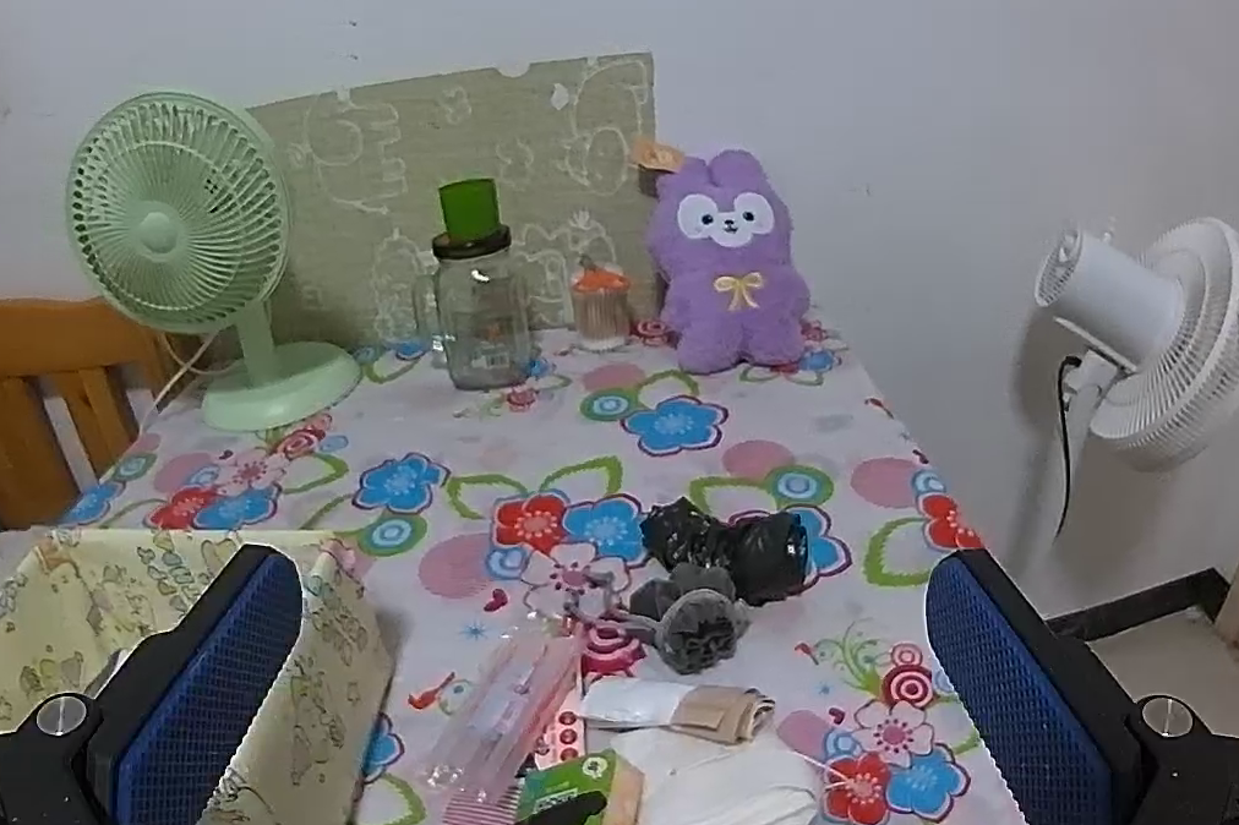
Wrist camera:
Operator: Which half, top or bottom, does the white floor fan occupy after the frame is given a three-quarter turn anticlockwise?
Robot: Bottom
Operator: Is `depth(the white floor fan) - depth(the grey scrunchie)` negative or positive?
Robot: Positive
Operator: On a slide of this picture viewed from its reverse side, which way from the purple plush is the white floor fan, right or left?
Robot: Left
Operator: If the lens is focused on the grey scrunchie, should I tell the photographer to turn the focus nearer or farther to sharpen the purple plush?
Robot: Farther
